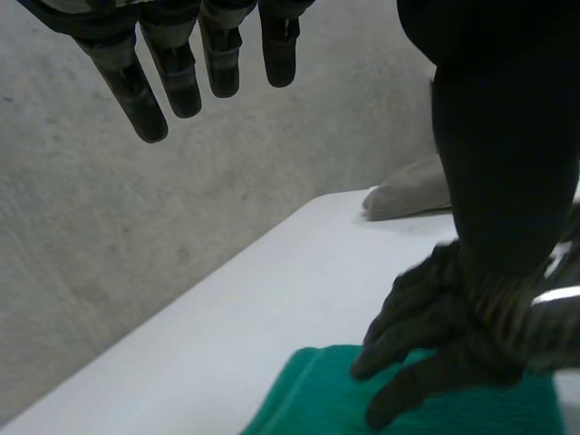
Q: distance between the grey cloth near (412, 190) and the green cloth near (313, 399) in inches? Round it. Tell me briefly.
It's about 16 inches.
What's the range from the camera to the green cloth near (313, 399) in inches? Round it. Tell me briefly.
About 12 inches.
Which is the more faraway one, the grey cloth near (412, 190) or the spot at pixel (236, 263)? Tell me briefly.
The more distant is the spot at pixel (236, 263).
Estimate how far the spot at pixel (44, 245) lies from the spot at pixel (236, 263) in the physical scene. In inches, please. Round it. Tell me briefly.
My estimate is 14 inches.
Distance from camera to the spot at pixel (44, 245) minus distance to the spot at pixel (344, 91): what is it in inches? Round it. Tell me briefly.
Just about -23 inches.
